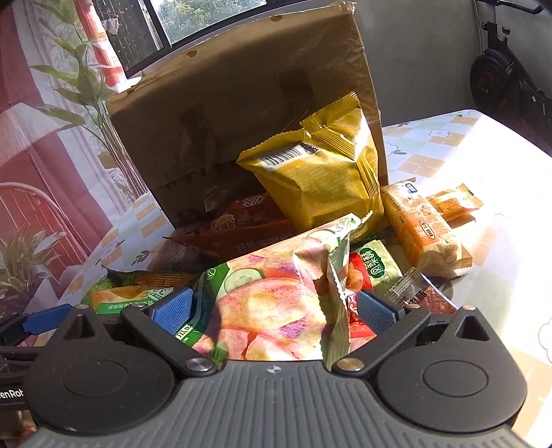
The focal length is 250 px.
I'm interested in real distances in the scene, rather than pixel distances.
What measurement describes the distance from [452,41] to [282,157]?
1832mm

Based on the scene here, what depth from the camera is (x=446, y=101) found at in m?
1.283

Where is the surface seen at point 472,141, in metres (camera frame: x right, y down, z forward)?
(0.327, -0.143, 0.312)

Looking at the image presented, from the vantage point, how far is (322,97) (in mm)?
216

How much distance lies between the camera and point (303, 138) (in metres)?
0.174

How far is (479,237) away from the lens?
7.41 inches

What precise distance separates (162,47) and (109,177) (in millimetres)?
1199

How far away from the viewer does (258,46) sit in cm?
18.9

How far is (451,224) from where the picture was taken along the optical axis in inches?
8.52

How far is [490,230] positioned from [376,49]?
1464 mm

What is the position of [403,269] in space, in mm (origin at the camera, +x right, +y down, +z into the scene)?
(112, 36, 201)

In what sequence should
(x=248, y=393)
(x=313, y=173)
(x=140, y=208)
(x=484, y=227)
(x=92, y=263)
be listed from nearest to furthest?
(x=248, y=393) < (x=313, y=173) < (x=484, y=227) < (x=92, y=263) < (x=140, y=208)

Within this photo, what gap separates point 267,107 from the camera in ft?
0.750

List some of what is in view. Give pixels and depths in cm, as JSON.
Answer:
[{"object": "yellow bag", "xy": [320, 172], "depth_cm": 16.0}]

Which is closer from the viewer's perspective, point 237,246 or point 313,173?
point 313,173

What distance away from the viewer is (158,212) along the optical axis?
50.8 centimetres

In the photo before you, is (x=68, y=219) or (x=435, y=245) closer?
(x=435, y=245)

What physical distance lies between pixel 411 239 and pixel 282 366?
18.2 cm
